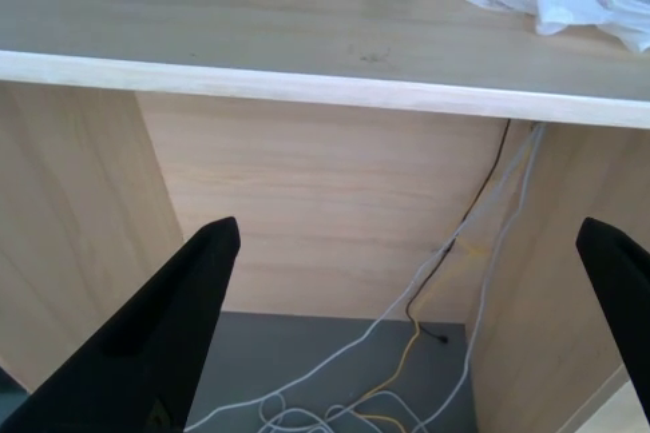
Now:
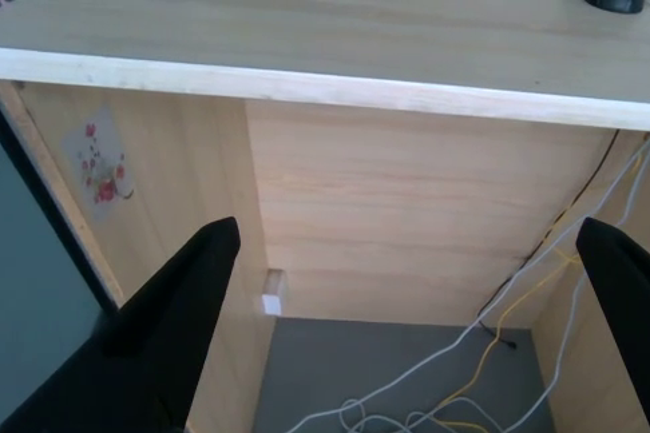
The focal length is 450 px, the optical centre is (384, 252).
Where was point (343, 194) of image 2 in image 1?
[249, 185]
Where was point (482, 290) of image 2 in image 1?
[407, 284]
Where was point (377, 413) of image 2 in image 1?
[297, 406]
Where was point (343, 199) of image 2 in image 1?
[250, 191]
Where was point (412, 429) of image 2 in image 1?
[330, 422]
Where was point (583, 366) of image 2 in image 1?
[496, 360]
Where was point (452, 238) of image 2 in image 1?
[366, 230]
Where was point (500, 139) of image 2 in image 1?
[393, 130]
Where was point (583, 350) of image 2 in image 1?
[496, 344]
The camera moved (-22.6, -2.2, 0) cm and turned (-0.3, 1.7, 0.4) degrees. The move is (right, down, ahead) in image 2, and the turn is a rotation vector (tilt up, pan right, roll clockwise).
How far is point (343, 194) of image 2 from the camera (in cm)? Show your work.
Same point in image 1: (249, 185)
Lens distortion: small
Corrected for the turn = (249, 185) rotated by (0.3, -1.7, -0.4) degrees = (234, 183)
Parallax in x = 234 - 343 = -109 px
Pixels from centre = 234 - 384 = -150 px
Depth = (focal length * move right - pixels from centre * move ahead) / parallax = (450 * (-22.6) - (-150) * 0) / (-109) = (-10170 - 0) / (-109) = -10170 / (-109) = 93.3 cm
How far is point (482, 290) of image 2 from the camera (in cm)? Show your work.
Same point in image 1: (407, 284)
Lens distortion: small
Corrected for the turn = (407, 284) rotated by (0.3, -1.7, -0.4) degrees = (394, 281)
Parallax in x = 394 - 482 = -88 px
Pixels from centre = 394 - 384 = 10 px
Depth = (focal length * move right - pixels from centre * move ahead) / parallax = (450 * (-22.6) - 10 * 0) / (-88) = (-10170 - 0) / (-88) = -10170 / (-88) = 115.6 cm
